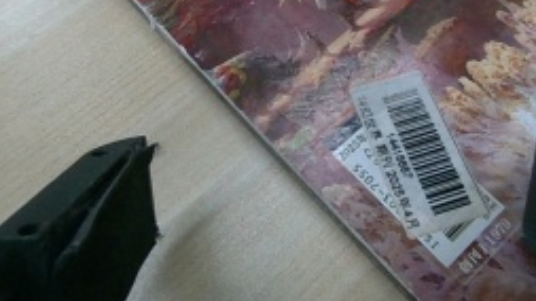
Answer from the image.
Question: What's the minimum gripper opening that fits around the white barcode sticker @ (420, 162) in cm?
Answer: 1.9 cm

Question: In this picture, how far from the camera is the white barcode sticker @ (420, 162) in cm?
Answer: 10.7 cm

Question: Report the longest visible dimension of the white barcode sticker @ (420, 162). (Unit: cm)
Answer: 3.9 cm

